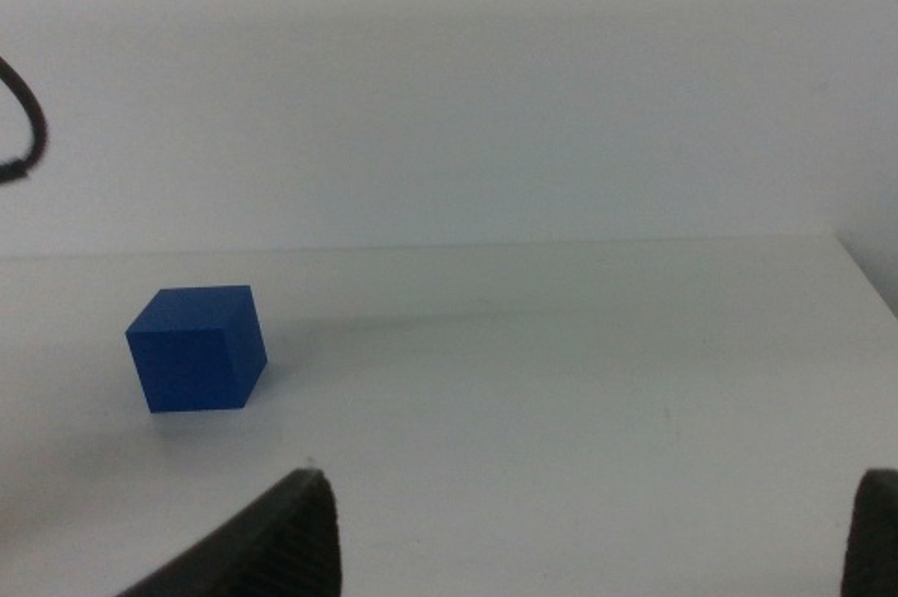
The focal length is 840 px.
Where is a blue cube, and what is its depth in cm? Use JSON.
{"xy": [195, 338], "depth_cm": 43.4}
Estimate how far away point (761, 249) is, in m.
0.625
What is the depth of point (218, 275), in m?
0.612
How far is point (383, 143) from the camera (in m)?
0.609
